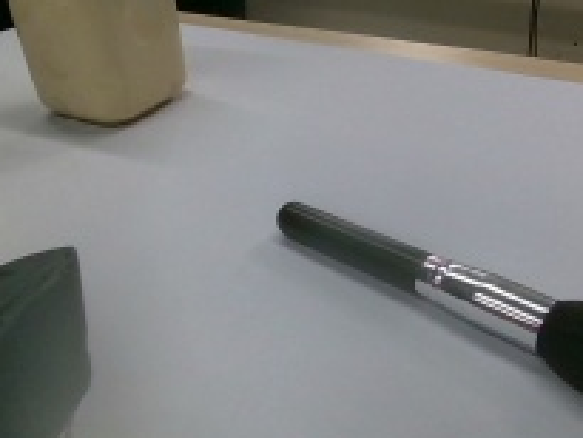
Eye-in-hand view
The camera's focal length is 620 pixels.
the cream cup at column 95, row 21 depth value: 36.6 cm
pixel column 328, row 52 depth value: 50.3 cm
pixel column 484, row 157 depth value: 33.2 cm
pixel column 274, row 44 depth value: 53.3 cm
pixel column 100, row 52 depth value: 37.7 cm
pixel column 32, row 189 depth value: 34.6 cm
